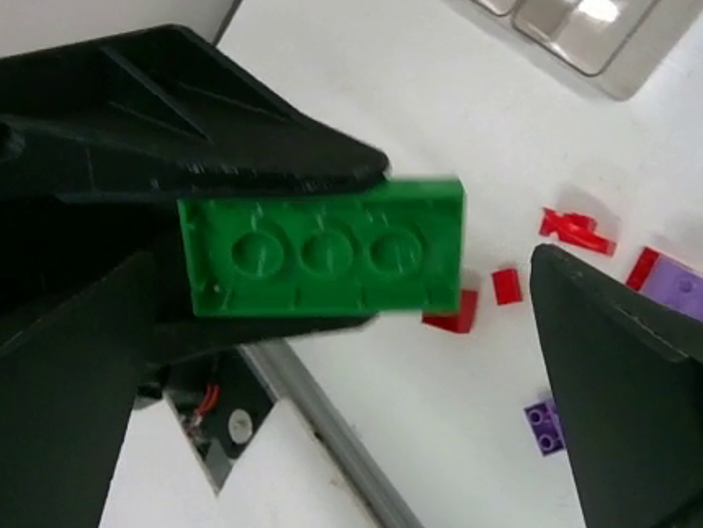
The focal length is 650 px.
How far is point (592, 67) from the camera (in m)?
0.450
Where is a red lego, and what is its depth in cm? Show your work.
Pixel: (576, 229)
Opposite edges: (544, 219), (608, 238)
Apparent size = √((608 - 544)² + (238 - 219)²) = 67 px
Real size ≈ 4.2 cm
Depth = focal length · real size / apparent size = 650 · 4.2 / 67 = 40.7 cm
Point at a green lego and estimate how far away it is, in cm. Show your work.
Pixel: (380, 250)
Opposite edges: (186, 253), (461, 245)
Apparent size = √((461 - 186)² + (253 - 245)²) = 275 px
Real size ≈ 6.4 cm
Depth = focal length · real size / apparent size = 650 · 6.4 / 275 = 15.1 cm
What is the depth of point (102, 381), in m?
0.118
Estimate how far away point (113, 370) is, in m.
0.123
